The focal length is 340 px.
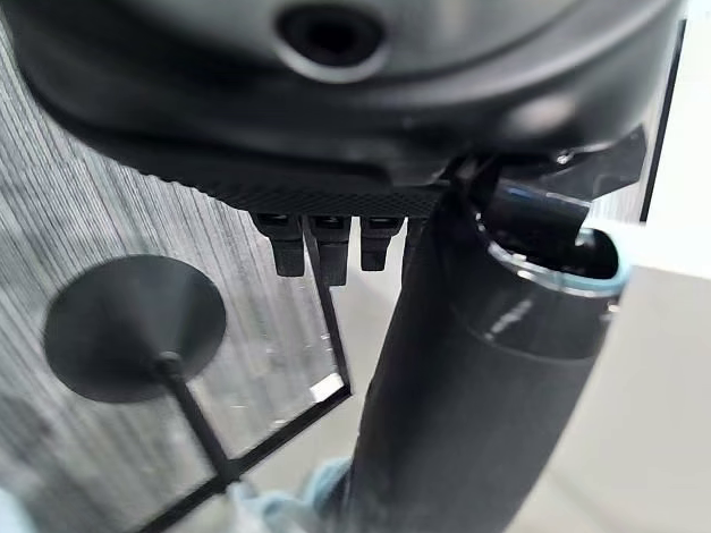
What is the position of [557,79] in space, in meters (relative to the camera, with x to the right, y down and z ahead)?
(0.028, -0.026, 0.048)

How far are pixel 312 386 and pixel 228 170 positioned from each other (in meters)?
0.883

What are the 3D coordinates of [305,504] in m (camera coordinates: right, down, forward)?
(-0.018, 0.086, 0.123)

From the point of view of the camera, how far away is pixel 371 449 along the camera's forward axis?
0.266 feet

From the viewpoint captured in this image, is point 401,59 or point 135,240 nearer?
point 401,59

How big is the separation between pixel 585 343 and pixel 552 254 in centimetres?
1.6

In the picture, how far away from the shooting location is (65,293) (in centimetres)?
53.0

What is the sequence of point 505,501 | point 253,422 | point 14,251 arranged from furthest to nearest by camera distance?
1. point 253,422
2. point 14,251
3. point 505,501

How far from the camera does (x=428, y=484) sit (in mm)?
74

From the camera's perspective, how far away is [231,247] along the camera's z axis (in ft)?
2.197

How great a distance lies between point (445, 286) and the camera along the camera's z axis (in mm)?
63

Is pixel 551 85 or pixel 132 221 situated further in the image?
pixel 132 221

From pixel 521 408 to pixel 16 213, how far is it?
2.120ft

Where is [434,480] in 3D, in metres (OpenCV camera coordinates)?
(0.017, 0.047, 0.073)

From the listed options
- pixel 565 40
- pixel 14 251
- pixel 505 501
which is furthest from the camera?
pixel 14 251

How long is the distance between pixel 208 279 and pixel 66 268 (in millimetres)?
195

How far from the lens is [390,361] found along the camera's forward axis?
76 millimetres

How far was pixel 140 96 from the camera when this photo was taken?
5.0 cm

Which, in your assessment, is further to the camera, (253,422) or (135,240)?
(253,422)

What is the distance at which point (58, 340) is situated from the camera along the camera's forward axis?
0.506 metres

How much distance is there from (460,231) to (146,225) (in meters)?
0.631

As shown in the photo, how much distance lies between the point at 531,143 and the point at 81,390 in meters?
0.648

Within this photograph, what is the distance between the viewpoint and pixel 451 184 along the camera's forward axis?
0.065 meters
